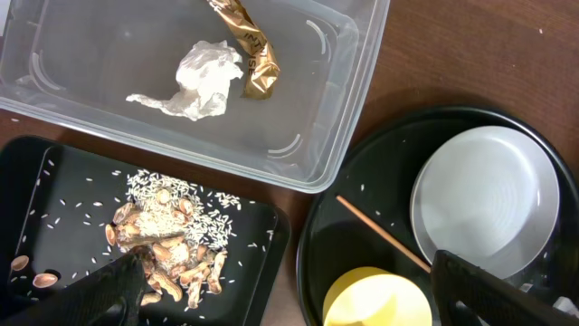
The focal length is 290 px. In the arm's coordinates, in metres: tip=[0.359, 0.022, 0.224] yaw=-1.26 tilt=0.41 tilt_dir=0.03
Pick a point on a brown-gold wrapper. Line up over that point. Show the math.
Brown-gold wrapper: pixel (264, 68)
Where the gripper would land: (263, 180)
Gap right in the picture ≈ -0.001 m
Gap up in the picture ≈ 0.115 m
Picture right, in the arm's axes = (cos(yaw), sin(yaw)) = (cos(-1.26), sin(-1.26)) = (0.306, -0.952)
Picture up, in the arm's axes = (-sin(yaw), cos(yaw)) = (0.952, 0.306)
Move = gap right * picture right + gap up * picture up = -0.001 * (0.306, -0.952) + 0.115 * (0.952, 0.306) = (0.109, 0.036) m
Target = tip + move = (0.359, 0.022) + (0.109, 0.036) = (0.468, 0.058) m
Distance to move = sqrt(0.109^2 + 0.036^2) = 0.115 m
Lined up before moving (within 0.02 m)? 0.115 >= 0.02, so no
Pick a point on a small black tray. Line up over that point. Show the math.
Small black tray: pixel (61, 248)
Where the gripper would land: (263, 180)
Gap right in the picture ≈ -0.213 m
Gap up in the picture ≈ -0.069 m
Picture right, in the arm's axes = (cos(yaw), sin(yaw)) = (cos(-1.26), sin(-1.26)) = (0.306, -0.952)
Picture up, in the arm's axes = (-sin(yaw), cos(yaw)) = (0.952, 0.306)
Move = gap right * picture right + gap up * picture up = -0.213 * (0.306, -0.952) + (-0.069) * (0.952, 0.306) = (-0.131, 0.182) m
Target = tip + move = (0.359, 0.022) + (-0.131, 0.182) = (0.228, 0.204) m
Distance to move = sqrt((-0.131)^2 + 0.182^2) = 0.224 m
Lined up before moving (within 0.02 m)? 0.224 >= 0.02, so no
